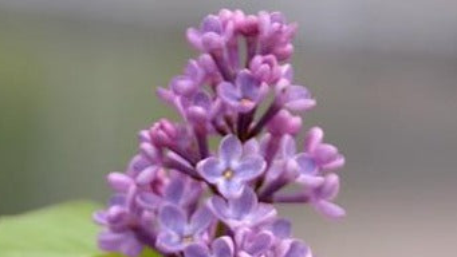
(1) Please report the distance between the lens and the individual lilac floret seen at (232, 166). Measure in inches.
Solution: 21.9 in
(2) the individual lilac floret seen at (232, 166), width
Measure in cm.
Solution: 1.4 cm
